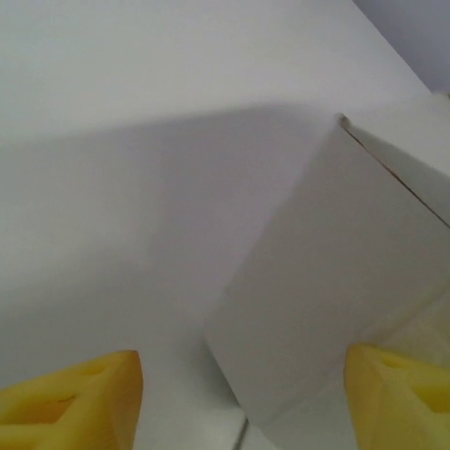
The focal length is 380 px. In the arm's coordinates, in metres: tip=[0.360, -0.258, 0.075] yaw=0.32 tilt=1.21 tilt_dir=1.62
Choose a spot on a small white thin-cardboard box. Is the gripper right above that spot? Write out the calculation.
Small white thin-cardboard box: pixel (363, 257)
Going straight down, the gripper lands at: (142, 413)
Gap right in the image ≈ 0.015 m
Gap up in the image ≈ 0.021 m
Image right, in the arm's axes = (cos(yaw), sin(yaw)) = (cos(0.32), sin(0.32)) = (0.949, 0.315)
Image up, in the arm's axes = (-sin(yaw), cos(yaw)) = (-0.315, 0.949)
Move = gap right * image right + gap up * image up = 0.015 * (0.949, 0.315) + 0.021 * (-0.315, 0.949) = (0.008, 0.025) m
New position = tip + move = (0.360, -0.258) + (0.008, 0.025) = (0.368, -0.233) m
Length of the move = sqrt(0.008^2 + 0.025^2) = 0.026 m
Lined up (within 0.02 m)? 0.026 >= 0.02, so no
